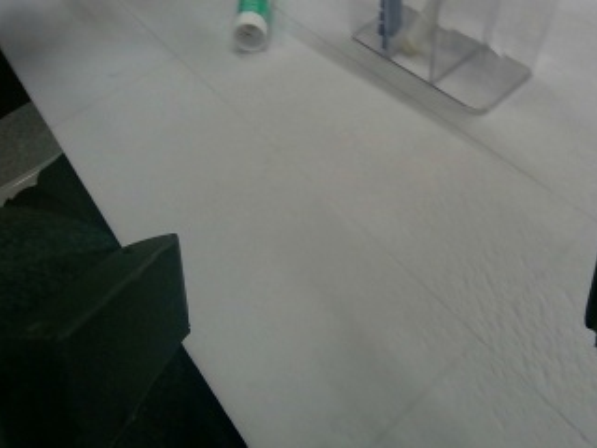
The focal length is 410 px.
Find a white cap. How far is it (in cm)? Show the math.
Position in the image: (250, 28)
Opposite edges: (236, 31), (267, 31)
Apparent size = 267 − 236 = 31 px
True size ≈ 2.4 cm
Depth = focal length × true size ÷ apparent size = 410 × 2.4 ÷ 31 = 31.7 cm
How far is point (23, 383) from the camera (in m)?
0.053
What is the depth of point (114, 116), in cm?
29.1
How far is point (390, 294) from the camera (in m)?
0.204
